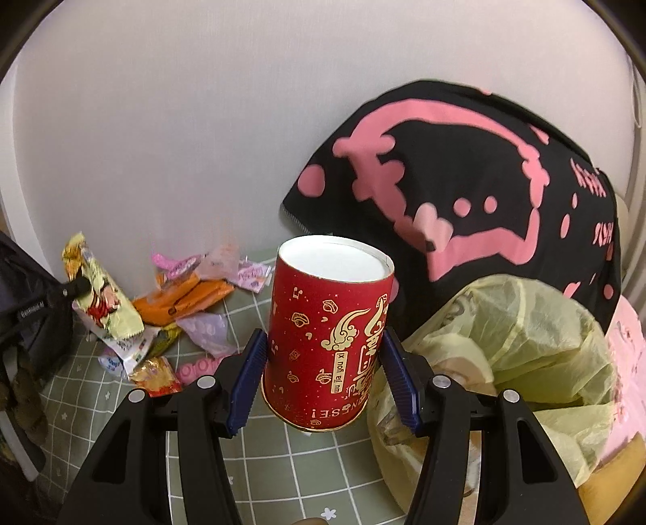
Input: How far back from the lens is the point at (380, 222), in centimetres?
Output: 27.2
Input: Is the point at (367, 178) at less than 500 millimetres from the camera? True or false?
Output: True
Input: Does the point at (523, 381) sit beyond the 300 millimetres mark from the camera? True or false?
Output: False
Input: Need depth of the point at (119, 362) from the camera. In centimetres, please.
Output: 25.4
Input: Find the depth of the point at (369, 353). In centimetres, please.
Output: 10.2
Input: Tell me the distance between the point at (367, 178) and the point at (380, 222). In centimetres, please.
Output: 5.1
